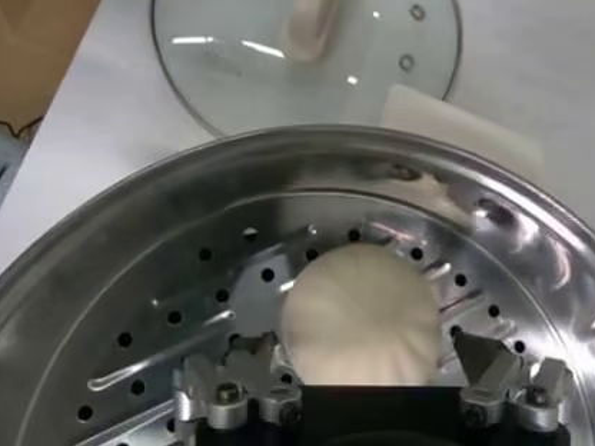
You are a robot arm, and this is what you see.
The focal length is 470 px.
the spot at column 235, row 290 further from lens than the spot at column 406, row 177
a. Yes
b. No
a
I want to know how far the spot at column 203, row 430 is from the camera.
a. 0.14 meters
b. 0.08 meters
a
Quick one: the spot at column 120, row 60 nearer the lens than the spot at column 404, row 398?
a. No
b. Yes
a
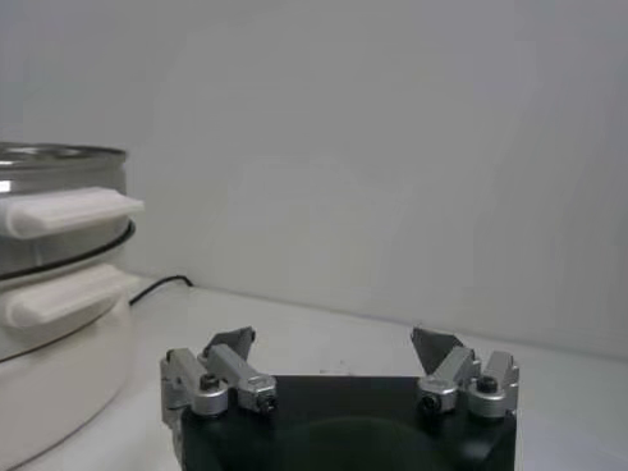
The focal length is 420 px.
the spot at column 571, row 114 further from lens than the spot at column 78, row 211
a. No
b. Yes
b
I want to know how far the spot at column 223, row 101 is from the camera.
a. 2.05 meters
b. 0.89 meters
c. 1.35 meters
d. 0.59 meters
d
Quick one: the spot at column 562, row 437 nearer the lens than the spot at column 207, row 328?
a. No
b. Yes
b
